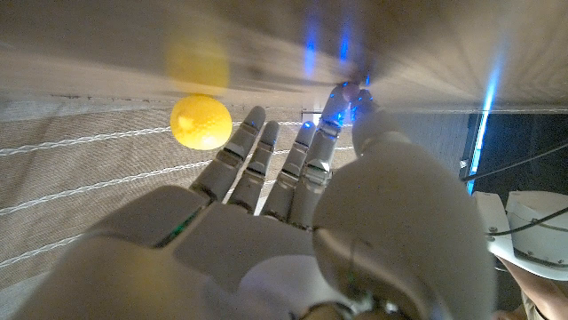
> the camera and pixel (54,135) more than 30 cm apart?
Yep.
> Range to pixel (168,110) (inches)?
Approximately 21.2 in.
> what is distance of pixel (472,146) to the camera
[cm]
Approximately 134.8 cm.
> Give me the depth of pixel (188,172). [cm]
Approximately 59.2 cm.
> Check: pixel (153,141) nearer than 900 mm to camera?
Yep.
